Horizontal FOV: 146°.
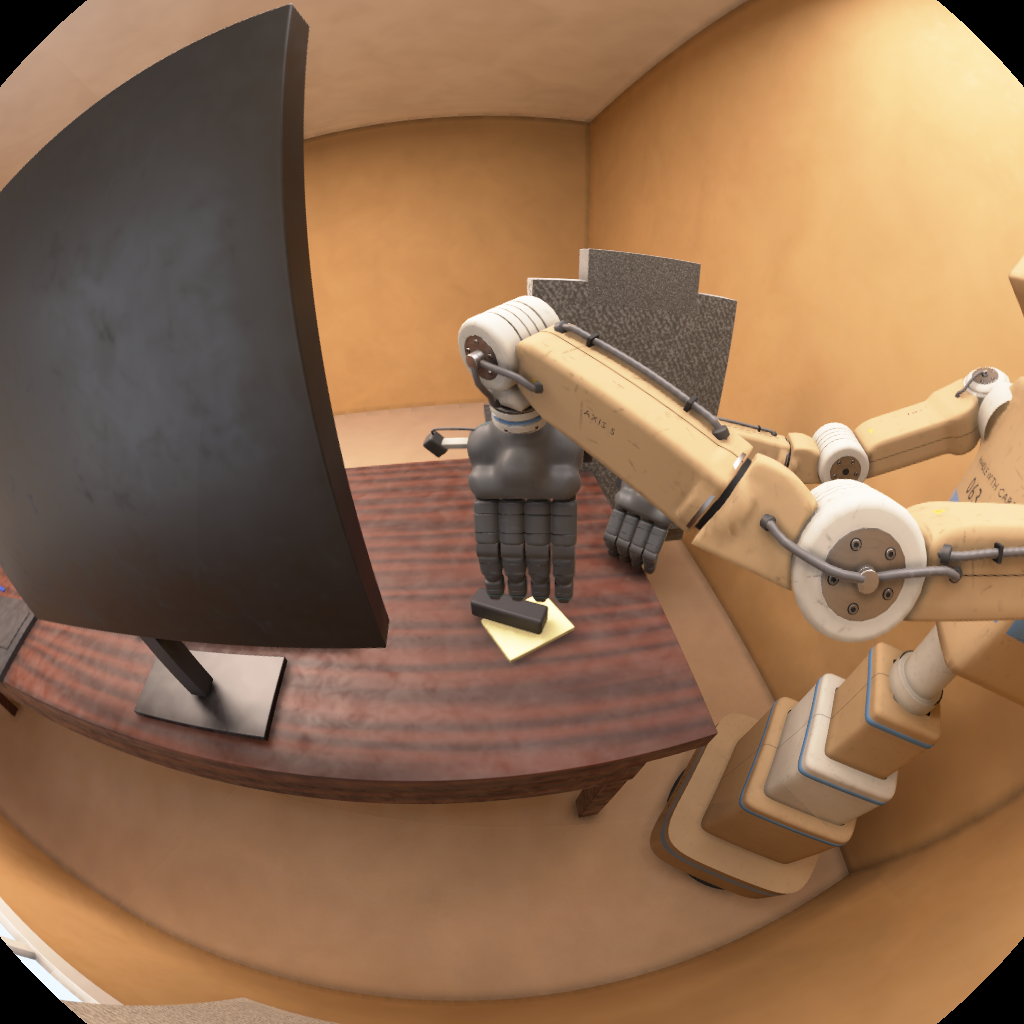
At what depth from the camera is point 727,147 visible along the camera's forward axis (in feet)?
3.272

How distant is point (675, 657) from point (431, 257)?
135.24 inches

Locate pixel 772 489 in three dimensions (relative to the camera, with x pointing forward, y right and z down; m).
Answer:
(0.217, 0.165, -0.014)

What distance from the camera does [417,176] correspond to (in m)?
2.427

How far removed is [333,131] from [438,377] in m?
2.571

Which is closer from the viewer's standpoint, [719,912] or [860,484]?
[860,484]

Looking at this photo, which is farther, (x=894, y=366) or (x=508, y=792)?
(x=894, y=366)

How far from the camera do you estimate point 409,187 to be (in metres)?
2.477

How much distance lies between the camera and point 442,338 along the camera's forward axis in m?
3.318

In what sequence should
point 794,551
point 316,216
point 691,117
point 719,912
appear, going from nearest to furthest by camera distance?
point 794,551 < point 719,912 < point 691,117 < point 316,216

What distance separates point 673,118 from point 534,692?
8.343ft

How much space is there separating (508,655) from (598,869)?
0.867m

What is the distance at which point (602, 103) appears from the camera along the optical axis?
180.6cm

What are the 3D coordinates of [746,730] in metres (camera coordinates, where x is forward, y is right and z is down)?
(0.972, 0.730, 0.680)

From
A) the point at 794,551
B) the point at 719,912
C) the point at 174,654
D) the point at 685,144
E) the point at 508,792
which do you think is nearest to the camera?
the point at 794,551

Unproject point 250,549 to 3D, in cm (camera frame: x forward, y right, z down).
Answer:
(33.0, -25.3, 3.6)

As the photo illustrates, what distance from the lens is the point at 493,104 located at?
1.921m

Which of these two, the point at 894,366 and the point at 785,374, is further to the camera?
the point at 785,374

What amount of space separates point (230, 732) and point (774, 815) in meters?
1.054

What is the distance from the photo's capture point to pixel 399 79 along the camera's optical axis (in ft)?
4.511

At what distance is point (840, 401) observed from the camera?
890 millimetres

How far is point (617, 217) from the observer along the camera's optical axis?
2.239 metres

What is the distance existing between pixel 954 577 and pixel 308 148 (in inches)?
164.20
